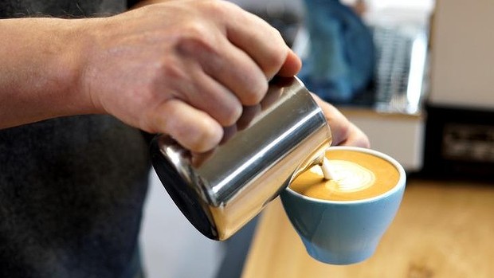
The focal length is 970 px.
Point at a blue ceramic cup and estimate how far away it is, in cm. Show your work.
Location: (344, 220)
Endpoints: (299, 236), (401, 196)
Span in the image = √((401 - 299)² + (236 - 196)²) = 110 px
Real span ≈ 8.1 cm
Depth = focal length · real span / span in the image = 970 · 8.1 / 110 = 71.4 cm
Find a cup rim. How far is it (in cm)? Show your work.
Location: (366, 200)
Endpoints: (285, 190), (403, 168)
Span in the image = √((403 - 285)² + (190 - 168)²) = 120 px
Real span ≈ 8.9 cm
Depth = focal length · real span / span in the image = 970 · 8.9 / 120 = 71.9 cm
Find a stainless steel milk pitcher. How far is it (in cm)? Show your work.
Location: (245, 160)
Endpoints: (178, 205), (319, 109)
Span in the image = √((319 - 178)² + (205 - 109)²) = 171 px
Real span ≈ 11.4 cm
Depth = focal length · real span / span in the image = 970 · 11.4 / 171 = 64.7 cm
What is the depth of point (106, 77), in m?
0.611
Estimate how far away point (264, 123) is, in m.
0.642
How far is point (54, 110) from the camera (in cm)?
65.5
